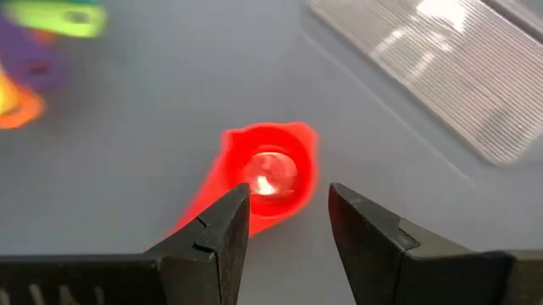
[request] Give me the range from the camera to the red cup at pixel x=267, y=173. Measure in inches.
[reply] 7.0
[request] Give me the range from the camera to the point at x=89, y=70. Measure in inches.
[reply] 9.2
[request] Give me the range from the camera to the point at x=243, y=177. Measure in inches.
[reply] 7.0
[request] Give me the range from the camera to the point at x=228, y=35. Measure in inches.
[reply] 9.5
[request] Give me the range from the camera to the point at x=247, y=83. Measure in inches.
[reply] 9.1
